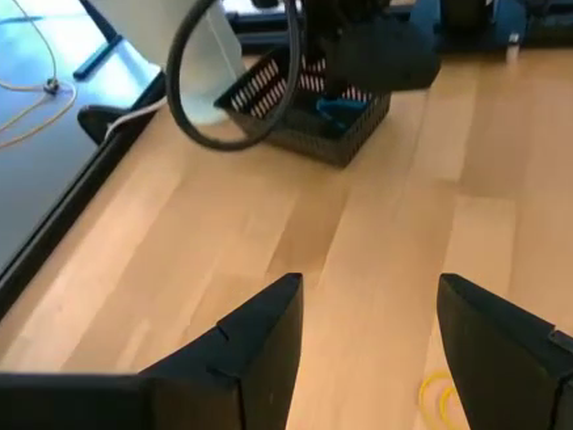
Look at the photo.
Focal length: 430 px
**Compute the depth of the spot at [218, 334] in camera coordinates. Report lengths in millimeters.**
It's roughly 72 mm from the lens.

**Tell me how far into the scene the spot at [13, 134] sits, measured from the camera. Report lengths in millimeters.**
It's roughly 2445 mm from the lens.

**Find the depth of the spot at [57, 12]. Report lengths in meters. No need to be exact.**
The spot at [57, 12] sits about 3.39 m away.

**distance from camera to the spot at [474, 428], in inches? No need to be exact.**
The depth is 3 in.

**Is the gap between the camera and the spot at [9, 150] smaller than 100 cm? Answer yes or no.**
no

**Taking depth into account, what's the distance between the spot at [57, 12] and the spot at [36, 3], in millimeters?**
About 370 mm apart.

